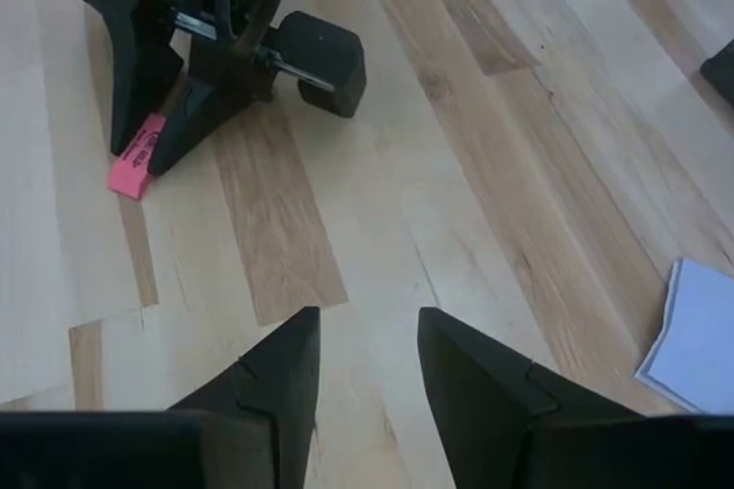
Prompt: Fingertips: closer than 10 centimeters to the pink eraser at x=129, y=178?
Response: No

